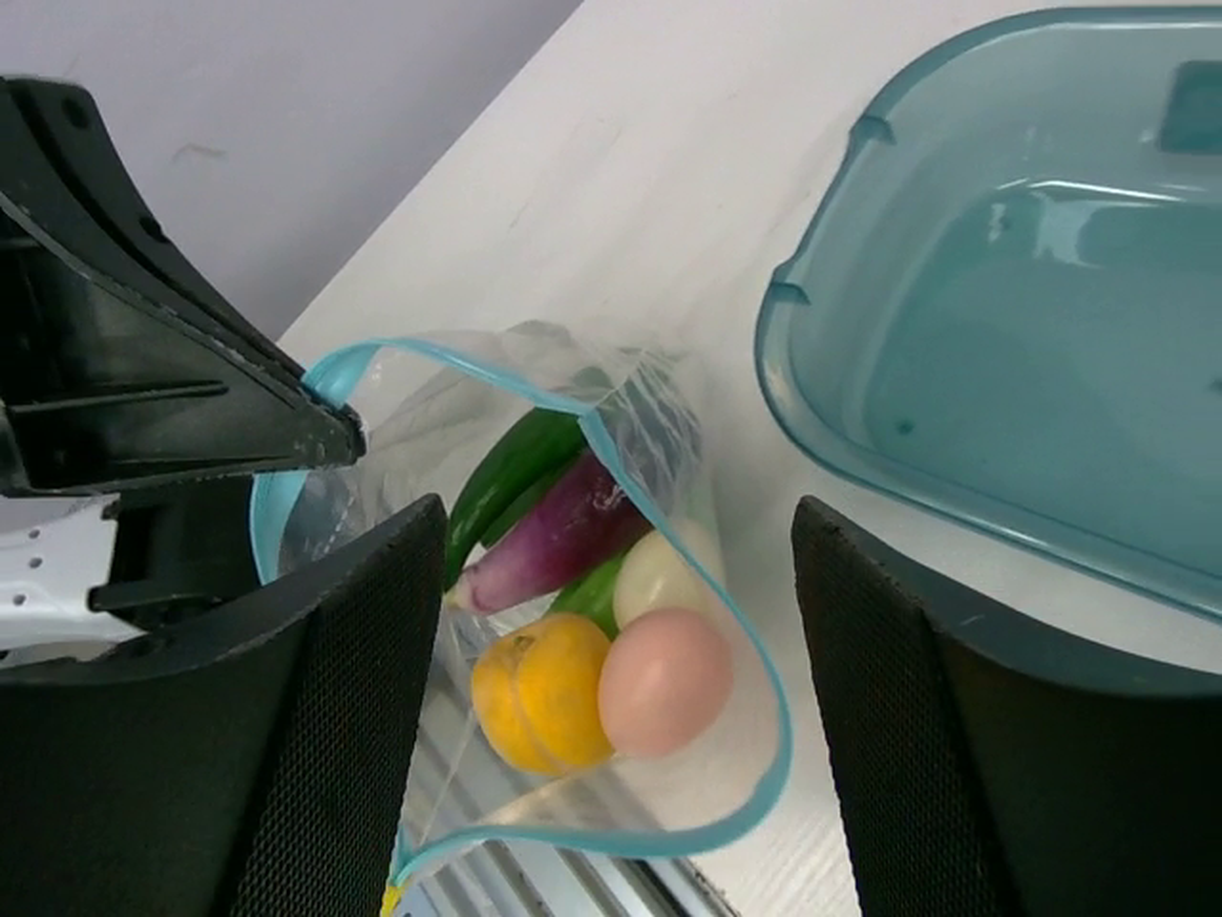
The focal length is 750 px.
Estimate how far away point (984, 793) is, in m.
0.072
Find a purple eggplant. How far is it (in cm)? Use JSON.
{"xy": [573, 537], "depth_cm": 32.6}
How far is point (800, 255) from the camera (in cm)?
35.4
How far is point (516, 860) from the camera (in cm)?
37.5
